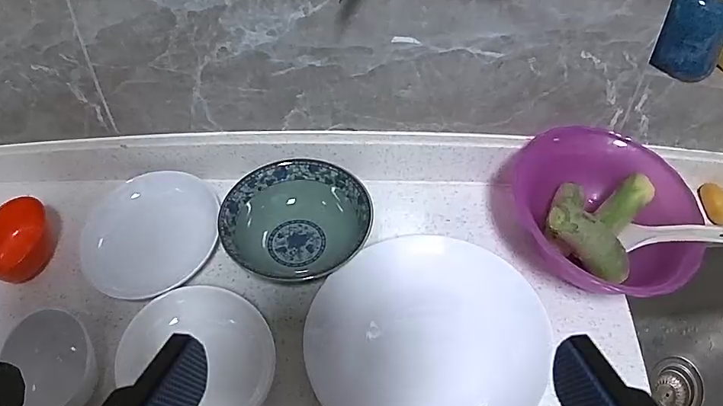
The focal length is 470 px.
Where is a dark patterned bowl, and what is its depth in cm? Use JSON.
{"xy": [298, 217], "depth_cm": 46.9}
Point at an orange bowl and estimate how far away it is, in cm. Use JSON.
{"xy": [14, 245], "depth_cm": 42.8}
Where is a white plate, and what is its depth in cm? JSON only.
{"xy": [429, 341], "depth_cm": 39.3}
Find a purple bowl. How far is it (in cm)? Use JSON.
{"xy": [595, 159], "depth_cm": 48.0}
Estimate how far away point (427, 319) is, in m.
0.406
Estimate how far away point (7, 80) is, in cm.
39.7
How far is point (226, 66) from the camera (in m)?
0.417
